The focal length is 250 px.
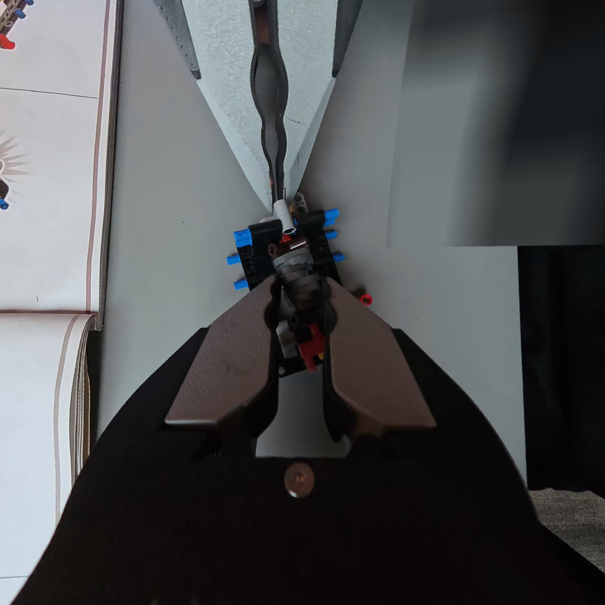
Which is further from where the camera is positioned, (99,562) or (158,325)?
(158,325)

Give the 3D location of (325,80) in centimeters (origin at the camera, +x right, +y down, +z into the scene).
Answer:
(1.0, -9.9, 11.2)

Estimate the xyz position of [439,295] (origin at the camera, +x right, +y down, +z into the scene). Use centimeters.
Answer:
(9.7, -0.5, 18.1)

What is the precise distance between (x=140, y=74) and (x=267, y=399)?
0.22 m

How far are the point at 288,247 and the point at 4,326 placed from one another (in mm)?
147

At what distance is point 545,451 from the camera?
206 millimetres

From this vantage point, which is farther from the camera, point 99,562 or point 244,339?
point 244,339

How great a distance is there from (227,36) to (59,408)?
179 millimetres

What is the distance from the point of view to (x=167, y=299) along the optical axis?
0.15 metres

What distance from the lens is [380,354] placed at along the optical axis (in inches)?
3.28

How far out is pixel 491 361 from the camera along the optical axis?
18.0 centimetres

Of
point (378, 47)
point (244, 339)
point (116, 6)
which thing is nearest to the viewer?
point (244, 339)

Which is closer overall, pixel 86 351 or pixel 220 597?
pixel 220 597

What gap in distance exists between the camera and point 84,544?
0.04 m

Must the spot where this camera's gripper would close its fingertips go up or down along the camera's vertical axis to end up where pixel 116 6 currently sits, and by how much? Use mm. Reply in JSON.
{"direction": "up", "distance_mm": 175}

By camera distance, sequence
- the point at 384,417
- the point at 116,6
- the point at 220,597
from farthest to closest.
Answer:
1. the point at 116,6
2. the point at 384,417
3. the point at 220,597

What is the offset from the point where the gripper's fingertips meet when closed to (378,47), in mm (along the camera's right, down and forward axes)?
(59, -182, 44)

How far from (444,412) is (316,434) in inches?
4.24

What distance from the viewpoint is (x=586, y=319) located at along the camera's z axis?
0.16 m

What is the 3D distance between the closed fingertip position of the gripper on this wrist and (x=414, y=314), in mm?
84

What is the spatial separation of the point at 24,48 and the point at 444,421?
0.933ft

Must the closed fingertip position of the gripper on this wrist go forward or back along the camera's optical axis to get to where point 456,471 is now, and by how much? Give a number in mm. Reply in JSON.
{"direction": "back", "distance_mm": 98}

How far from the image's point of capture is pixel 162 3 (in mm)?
91

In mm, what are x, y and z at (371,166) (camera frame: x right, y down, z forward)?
(50, -98, 184)

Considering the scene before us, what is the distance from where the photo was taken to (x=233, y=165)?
0.17 m

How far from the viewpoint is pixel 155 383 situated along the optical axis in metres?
0.07

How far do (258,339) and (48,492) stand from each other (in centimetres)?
13.9
